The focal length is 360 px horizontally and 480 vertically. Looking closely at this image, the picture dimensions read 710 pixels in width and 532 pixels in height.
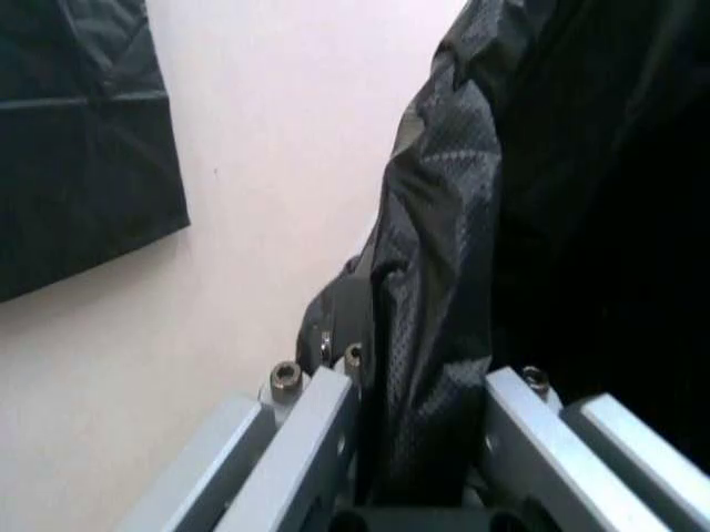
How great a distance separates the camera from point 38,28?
31.3cm

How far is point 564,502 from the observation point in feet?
0.205

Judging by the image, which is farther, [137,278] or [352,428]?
[137,278]

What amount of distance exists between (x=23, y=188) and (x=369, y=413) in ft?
1.241

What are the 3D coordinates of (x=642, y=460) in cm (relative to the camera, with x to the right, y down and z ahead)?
(5.5, 2.7, 6.7)

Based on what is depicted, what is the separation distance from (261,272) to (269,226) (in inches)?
2.20

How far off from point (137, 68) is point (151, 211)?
115 mm

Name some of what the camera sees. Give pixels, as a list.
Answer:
- bag [433,321]

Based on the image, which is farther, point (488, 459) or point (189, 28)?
point (189, 28)

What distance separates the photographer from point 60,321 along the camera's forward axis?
1.196ft

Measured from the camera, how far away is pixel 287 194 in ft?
1.974

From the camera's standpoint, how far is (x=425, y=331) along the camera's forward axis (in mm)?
83

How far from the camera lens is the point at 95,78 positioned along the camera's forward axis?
351 mm

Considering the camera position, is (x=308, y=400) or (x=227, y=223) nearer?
(x=308, y=400)

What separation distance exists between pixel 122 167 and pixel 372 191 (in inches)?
20.34

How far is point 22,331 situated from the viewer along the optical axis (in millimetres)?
341

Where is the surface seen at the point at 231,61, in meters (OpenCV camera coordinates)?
(-0.167, -0.216, 0.494)

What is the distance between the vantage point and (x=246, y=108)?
520mm
